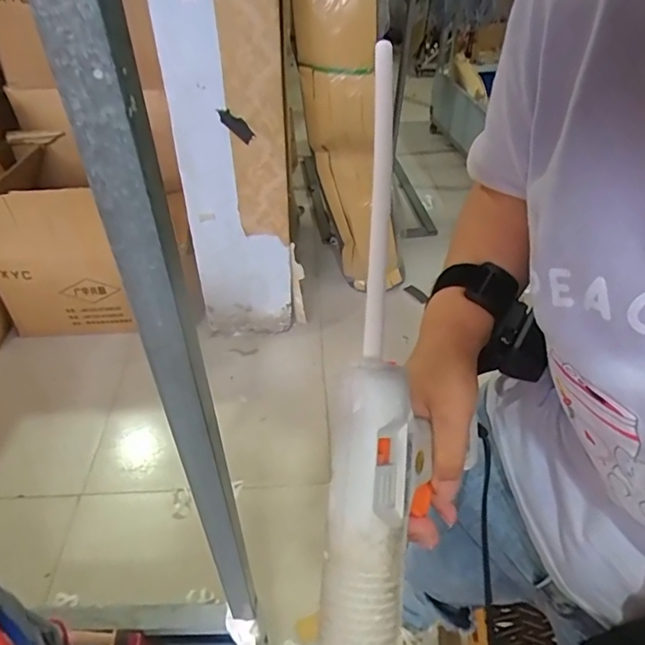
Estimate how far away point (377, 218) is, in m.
0.297
